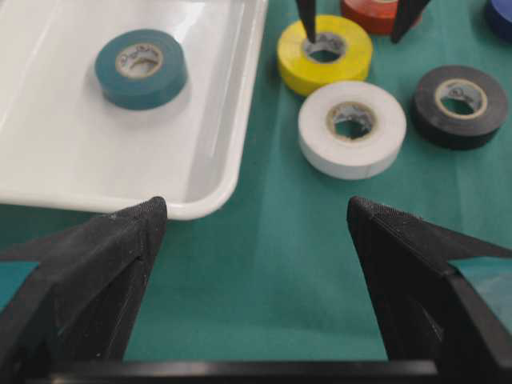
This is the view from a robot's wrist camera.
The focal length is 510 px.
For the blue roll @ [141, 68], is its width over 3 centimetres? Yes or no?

yes

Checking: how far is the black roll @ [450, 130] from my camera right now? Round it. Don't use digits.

thirty-six centimetres

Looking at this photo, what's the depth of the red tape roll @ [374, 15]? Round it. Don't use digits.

forty-two centimetres

